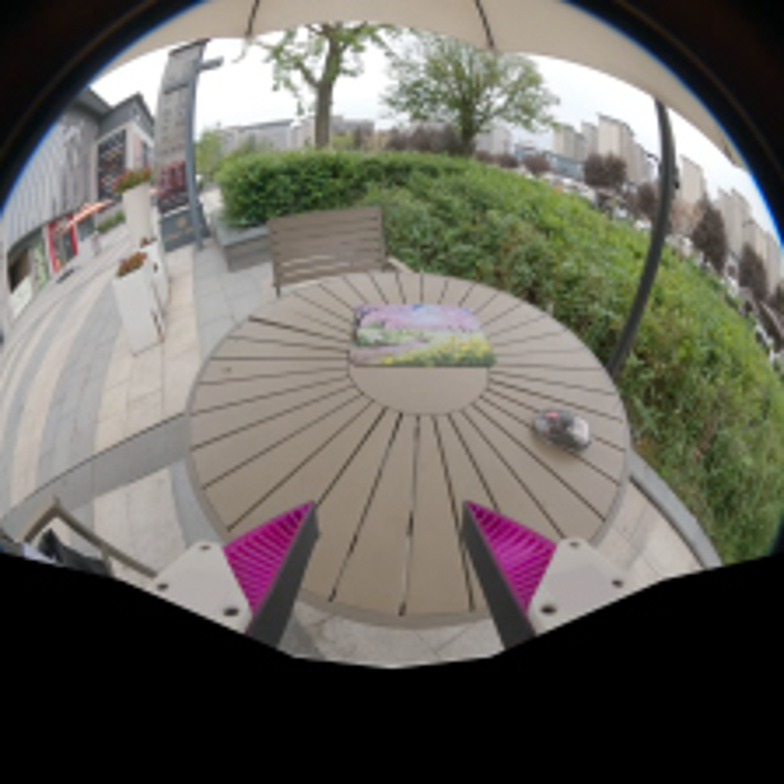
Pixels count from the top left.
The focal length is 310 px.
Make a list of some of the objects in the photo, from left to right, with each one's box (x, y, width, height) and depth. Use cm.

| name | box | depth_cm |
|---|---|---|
| white planter | [140, 242, 28, 70] | 221.8 |
| brown wooden bench | [266, 206, 144, 88] | 118.9 |
| colorful floral mouse pad | [350, 304, 144, 64] | 61.2 |
| computer mouse | [536, 410, 56, 42] | 41.2 |

